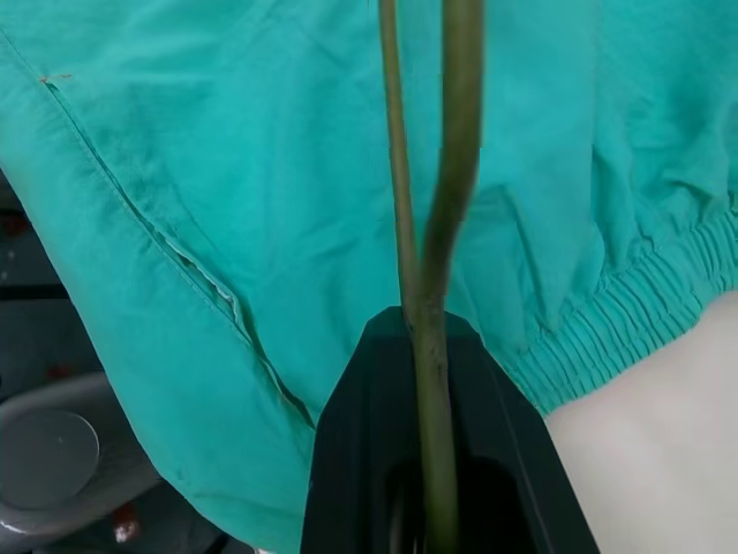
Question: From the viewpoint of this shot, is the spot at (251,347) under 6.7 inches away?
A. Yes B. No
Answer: A

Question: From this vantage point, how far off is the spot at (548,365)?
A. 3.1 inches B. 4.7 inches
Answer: B

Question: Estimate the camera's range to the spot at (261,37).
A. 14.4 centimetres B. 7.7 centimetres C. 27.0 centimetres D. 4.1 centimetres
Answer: A

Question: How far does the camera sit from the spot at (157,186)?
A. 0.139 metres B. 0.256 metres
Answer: A

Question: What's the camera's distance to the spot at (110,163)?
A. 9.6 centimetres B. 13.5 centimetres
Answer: B

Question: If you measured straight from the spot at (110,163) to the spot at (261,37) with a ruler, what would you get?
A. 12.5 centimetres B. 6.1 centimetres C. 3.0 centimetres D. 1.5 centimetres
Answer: B

